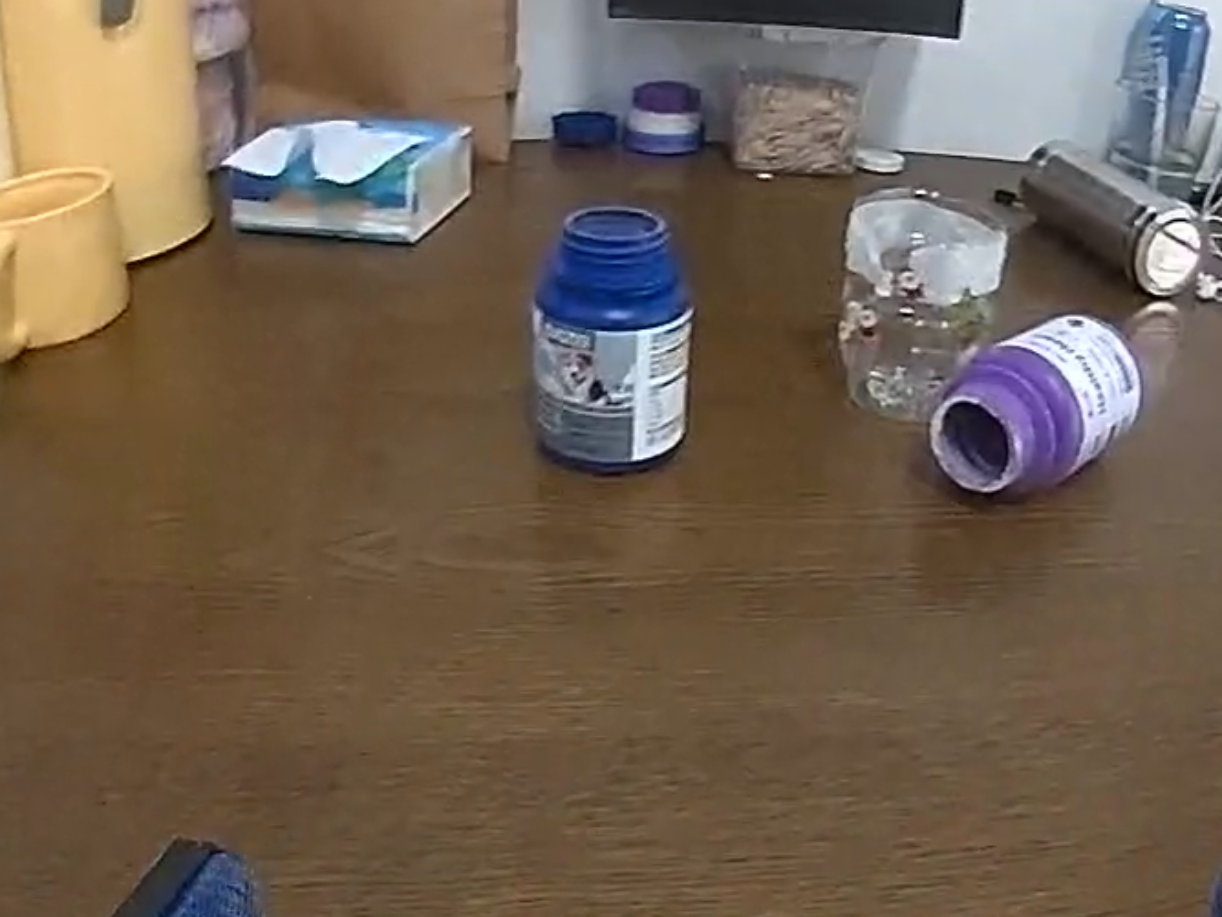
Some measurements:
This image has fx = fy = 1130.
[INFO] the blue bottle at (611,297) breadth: 6.1 centimeters.
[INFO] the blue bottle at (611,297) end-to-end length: 10.5 centimeters.
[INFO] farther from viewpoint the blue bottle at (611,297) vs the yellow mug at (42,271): The yellow mug.
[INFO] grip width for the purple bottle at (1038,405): 6.1 centimeters.
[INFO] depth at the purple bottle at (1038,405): 43.3 centimeters.
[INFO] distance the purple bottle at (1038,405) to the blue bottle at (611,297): 17.1 centimeters.
